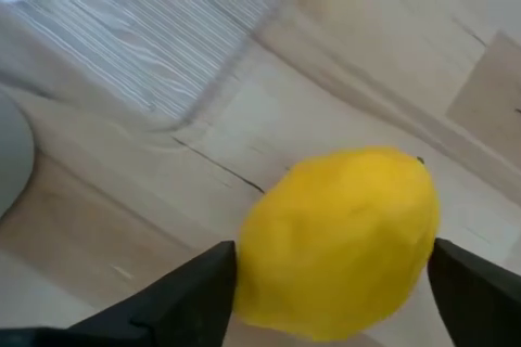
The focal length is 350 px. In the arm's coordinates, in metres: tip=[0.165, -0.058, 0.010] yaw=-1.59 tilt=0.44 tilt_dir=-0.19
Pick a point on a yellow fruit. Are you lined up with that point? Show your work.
Yellow fruit: at (340, 244)
Where the gripper would land: (333, 256)
Error right in the image ≈ -0.001 m
Error up in the image ≈ 0.005 m
Image right, in the arm's axes = (cos(yaw), sin(yaw)) = (cos(-1.59), sin(-1.59)) = (-0.019, -1.000)
Image up, in the arm's axes = (-sin(yaw), cos(yaw)) = (1.000, -0.019)
Move = error right × image right + error up × image up = -0.001 × (-0.019, -1.000) + 0.005 × (1.000, -0.019) = (0.005, 0.001) m
Target = tip + move = (0.165, -0.058) + (0.005, 0.001) = (0.170, -0.057) m
Length of the move = √(0.005² + 0.001²) = 0.005 m
Lined up (within 0.02 m)? 0.005 < 0.02, so yes
